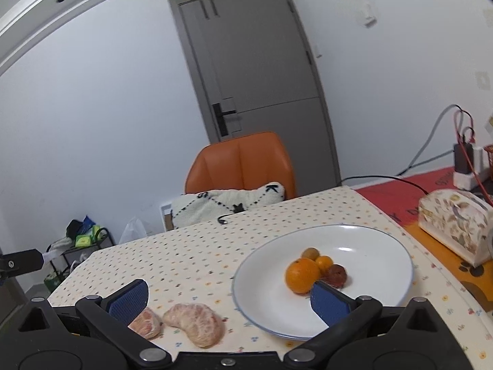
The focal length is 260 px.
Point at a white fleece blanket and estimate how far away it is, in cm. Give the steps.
Pixel: (208, 206)
Opposite edges: (171, 213), (284, 187)
Size in the image = √((284 − 171)² + (213 − 187)²) = 116 px
Actual size ≈ 45.2 cm
Depth = focal length × actual size ÷ size in the image = 260 × 45.2 ÷ 116 = 101.3 cm
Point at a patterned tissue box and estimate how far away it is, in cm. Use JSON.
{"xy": [442, 213], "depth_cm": 25.5}
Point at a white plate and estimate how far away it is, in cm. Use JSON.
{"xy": [376, 262], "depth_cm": 26.5}
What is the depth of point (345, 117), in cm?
136.1
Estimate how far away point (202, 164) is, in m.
1.065
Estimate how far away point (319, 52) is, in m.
1.321
